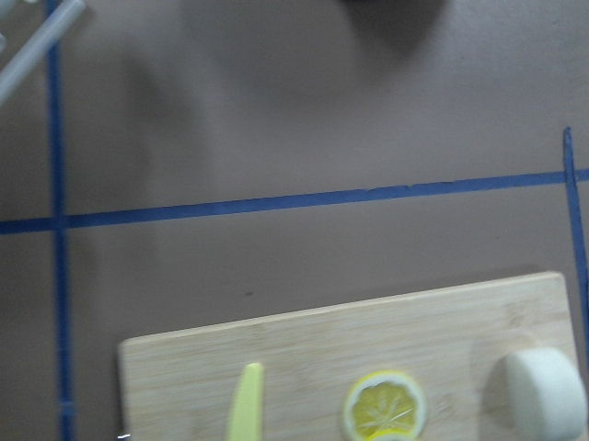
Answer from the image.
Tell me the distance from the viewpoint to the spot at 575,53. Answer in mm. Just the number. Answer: 359
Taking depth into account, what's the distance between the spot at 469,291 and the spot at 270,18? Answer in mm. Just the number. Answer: 266
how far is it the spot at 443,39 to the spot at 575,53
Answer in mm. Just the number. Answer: 115
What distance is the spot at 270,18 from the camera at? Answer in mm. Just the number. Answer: 345
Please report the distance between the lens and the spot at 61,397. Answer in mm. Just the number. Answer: 312
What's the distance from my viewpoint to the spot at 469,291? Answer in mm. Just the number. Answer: 324
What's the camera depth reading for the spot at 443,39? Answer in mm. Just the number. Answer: 353
